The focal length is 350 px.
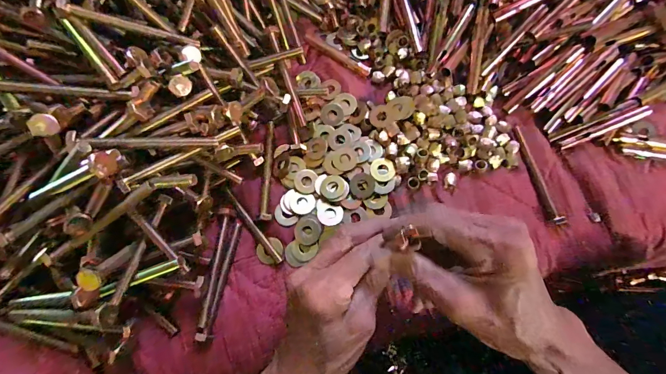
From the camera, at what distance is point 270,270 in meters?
0.33

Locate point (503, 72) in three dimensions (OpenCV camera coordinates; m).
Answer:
(0.181, -0.122, 0.374)

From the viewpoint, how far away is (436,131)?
346 millimetres

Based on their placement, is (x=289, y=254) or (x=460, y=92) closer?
(x=289, y=254)

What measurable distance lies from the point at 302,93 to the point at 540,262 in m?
0.29

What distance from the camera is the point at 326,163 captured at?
1.136 feet

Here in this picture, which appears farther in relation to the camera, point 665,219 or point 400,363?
point 400,363

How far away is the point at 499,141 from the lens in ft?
1.18

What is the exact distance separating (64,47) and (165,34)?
0.289ft

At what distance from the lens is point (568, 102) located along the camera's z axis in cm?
35.4

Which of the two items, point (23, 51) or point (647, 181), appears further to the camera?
point (647, 181)

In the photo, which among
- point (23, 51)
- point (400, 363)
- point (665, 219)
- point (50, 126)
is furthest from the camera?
point (400, 363)

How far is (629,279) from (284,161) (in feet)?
1.96

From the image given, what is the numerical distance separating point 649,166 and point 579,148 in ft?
0.24

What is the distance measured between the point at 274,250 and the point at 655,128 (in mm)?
414

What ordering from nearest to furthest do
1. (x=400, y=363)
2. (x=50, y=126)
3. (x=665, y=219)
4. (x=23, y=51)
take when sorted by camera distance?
1. (x=50, y=126)
2. (x=23, y=51)
3. (x=665, y=219)
4. (x=400, y=363)

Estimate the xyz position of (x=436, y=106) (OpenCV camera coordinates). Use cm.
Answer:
(10.4, -8.1, 35.4)

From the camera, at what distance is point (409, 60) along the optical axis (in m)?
0.38

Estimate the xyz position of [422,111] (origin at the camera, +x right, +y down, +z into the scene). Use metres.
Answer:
(0.088, -0.074, 0.347)

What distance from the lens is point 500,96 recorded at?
37.3 centimetres

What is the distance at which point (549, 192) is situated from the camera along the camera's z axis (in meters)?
0.35

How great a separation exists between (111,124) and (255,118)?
12.5 cm

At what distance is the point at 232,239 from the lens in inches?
13.08
